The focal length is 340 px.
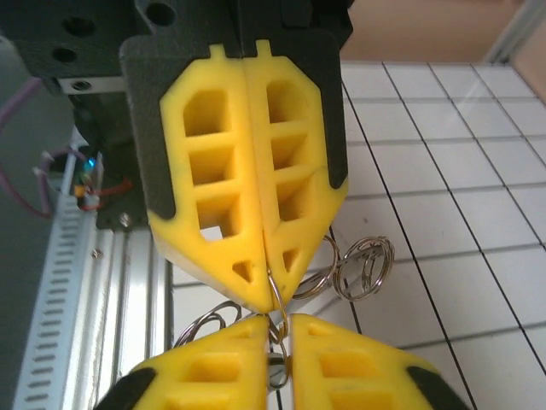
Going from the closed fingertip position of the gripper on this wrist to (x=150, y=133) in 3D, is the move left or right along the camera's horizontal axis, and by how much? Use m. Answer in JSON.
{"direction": "left", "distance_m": 0.028}

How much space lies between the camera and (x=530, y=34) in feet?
2.331

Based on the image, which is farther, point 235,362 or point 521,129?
point 521,129

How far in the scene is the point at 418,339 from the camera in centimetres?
37.4

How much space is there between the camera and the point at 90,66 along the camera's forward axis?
0.320 ft

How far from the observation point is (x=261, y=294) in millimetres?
83

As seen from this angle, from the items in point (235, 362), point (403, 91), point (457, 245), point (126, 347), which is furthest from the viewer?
point (403, 91)

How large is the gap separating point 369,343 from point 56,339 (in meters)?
0.361

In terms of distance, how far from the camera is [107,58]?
0.096 metres

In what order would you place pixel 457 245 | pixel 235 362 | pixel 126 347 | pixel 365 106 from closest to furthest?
pixel 235 362 < pixel 126 347 < pixel 457 245 < pixel 365 106

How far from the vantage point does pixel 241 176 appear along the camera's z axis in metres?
0.078

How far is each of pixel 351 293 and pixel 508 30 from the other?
718 mm

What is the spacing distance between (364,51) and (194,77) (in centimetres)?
71.9

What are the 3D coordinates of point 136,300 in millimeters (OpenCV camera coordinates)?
(-146, 98, 358)

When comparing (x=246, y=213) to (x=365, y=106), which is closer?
(x=246, y=213)

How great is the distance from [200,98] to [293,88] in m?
0.023

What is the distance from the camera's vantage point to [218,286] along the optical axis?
3.38 inches

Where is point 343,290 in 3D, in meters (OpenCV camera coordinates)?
(0.081, 0.095, 0.388)

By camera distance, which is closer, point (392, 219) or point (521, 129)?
point (392, 219)

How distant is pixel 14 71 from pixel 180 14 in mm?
608

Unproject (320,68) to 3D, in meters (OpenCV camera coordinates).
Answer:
(0.012, -0.034, 0.083)

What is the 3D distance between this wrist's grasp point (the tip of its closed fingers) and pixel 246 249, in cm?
2.9

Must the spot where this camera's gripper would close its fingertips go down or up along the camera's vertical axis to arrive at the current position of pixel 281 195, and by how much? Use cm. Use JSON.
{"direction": "up", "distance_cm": 3.8}

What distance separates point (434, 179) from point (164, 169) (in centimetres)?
51.3

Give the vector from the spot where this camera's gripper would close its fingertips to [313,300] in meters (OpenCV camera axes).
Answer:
(0.044, 0.070, 0.290)

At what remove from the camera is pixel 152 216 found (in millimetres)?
72

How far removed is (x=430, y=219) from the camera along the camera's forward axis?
1.527ft
